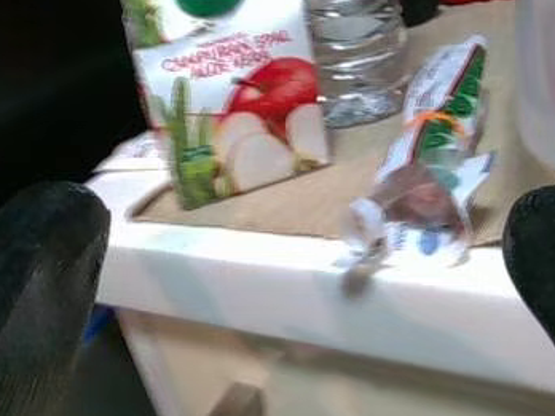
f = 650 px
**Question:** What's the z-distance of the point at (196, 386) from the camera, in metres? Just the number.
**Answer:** 0.281

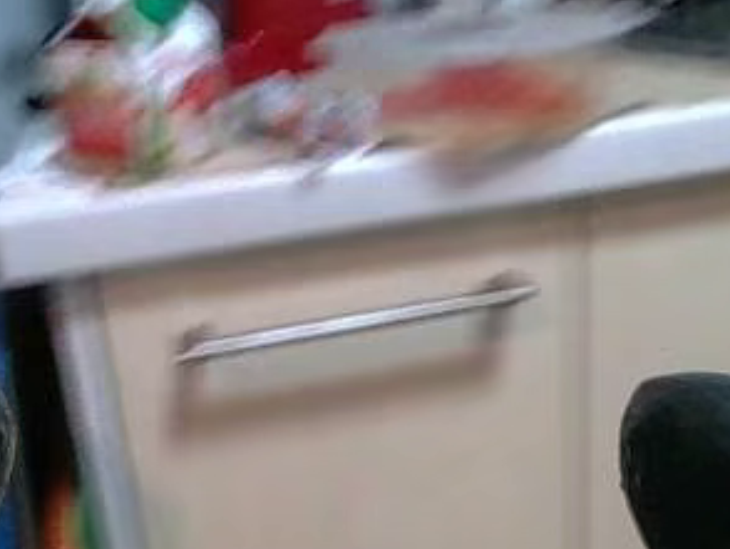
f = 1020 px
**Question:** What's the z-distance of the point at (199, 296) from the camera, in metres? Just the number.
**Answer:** 0.560

